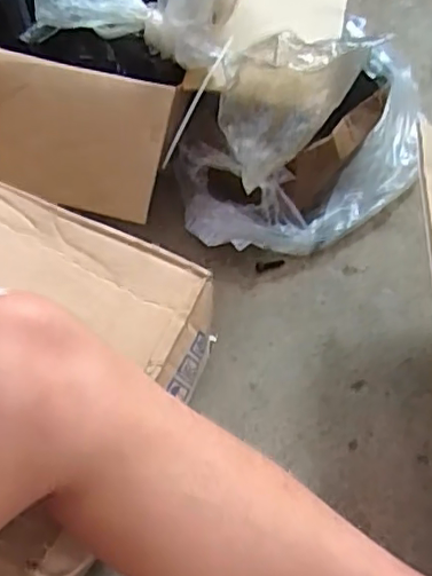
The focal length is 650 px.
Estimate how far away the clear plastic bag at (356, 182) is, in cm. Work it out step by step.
Opposite edges: (188, 232), (415, 82)
Actual span: about 26.3 cm
Apparent span = sqrt((415 - 188)^2 + (232 - 82)^2) = 272 px
Distance from the camera = focal length * actual span / apparent span = 650 * 26.3 / 272 = 62.8 cm
